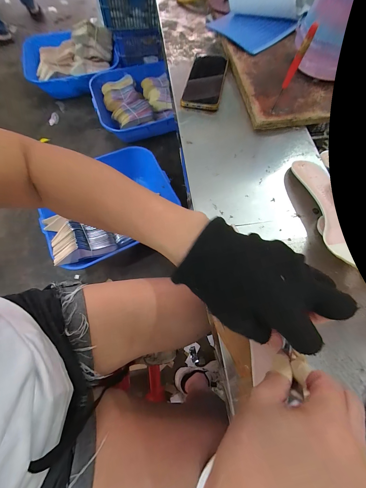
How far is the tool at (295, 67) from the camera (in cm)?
31.1
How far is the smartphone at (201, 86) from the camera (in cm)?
40.8
